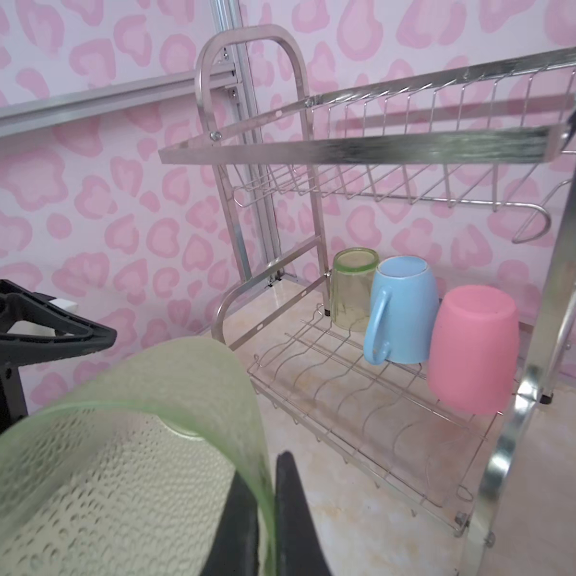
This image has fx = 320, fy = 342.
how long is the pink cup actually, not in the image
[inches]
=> Approximately 4.6 inches
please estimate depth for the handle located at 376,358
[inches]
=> Approximately 15.1 inches
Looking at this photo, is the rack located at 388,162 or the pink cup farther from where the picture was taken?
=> The pink cup
